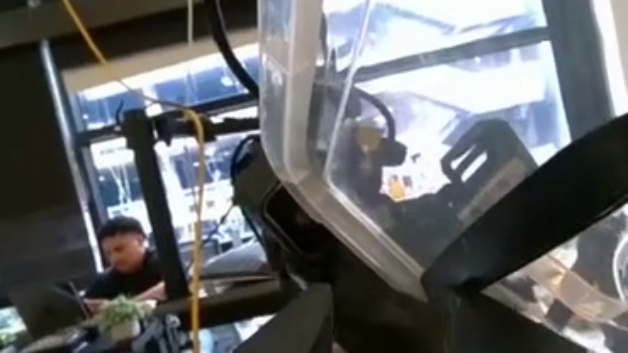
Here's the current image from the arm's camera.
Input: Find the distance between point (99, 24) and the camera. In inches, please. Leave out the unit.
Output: 133.0
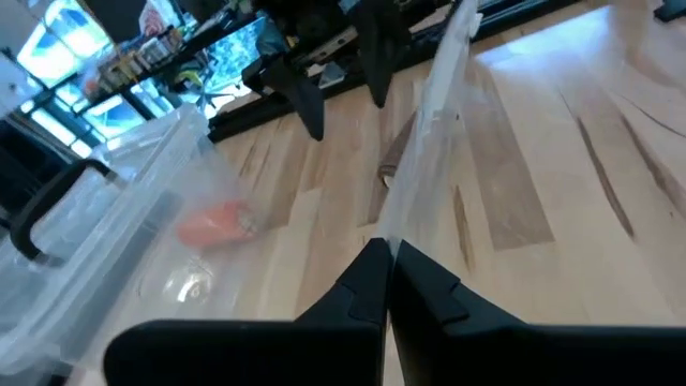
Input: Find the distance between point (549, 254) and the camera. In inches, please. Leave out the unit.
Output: 10.0
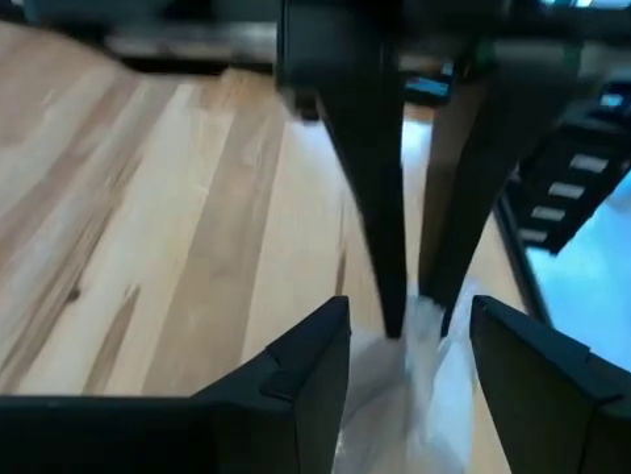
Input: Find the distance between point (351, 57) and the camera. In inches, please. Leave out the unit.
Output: 3.7
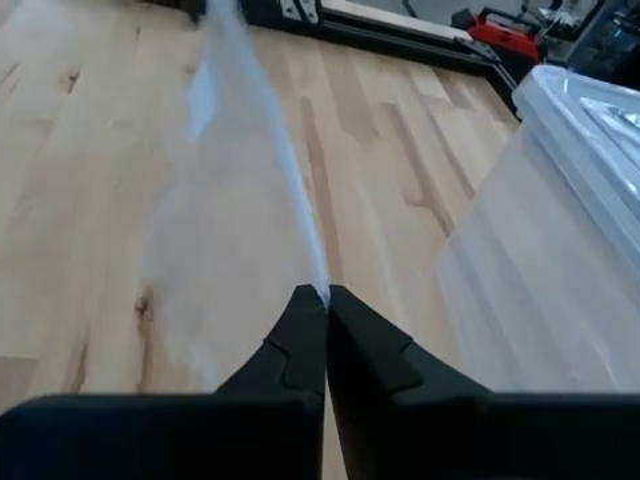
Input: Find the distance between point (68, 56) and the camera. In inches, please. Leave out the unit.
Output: 15.8
